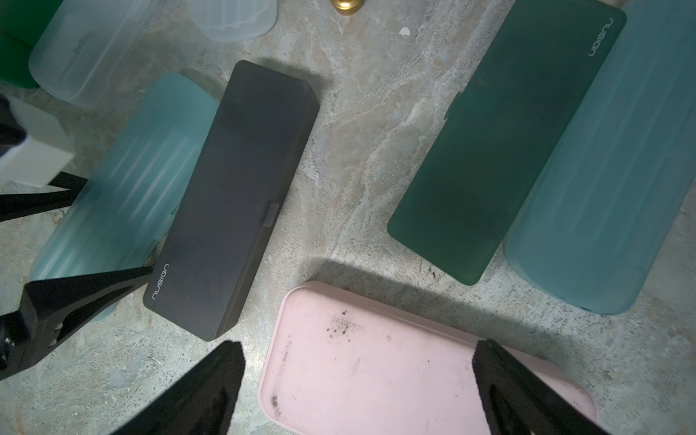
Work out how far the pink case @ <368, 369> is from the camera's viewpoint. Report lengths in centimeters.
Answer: roughly 16 cm
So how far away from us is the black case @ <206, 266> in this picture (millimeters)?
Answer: roughly 184 mm
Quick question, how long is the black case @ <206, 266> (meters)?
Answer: roughly 0.19 m
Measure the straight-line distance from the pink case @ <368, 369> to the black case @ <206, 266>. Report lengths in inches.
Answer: roughly 5 in
